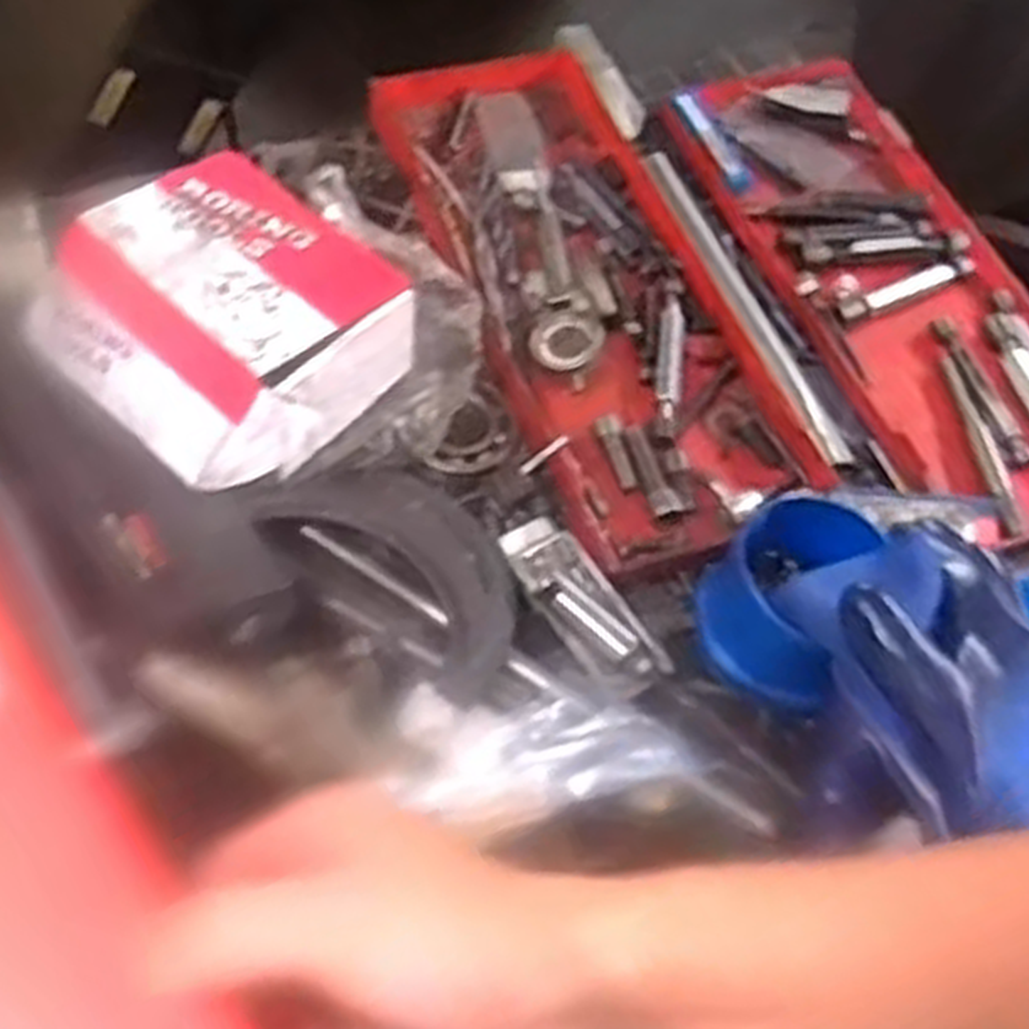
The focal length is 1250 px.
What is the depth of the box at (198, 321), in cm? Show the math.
Opposite edges: (92, 207), (345, 431)
Real size ~ 17.8 cm
Apparent size = sqrt((345 - 92)**2 + (431 - 207)**2) = 338 px
Depth = focal length * real size / apparent size = 1250 * 17.8 / 338 = 65.8 cm
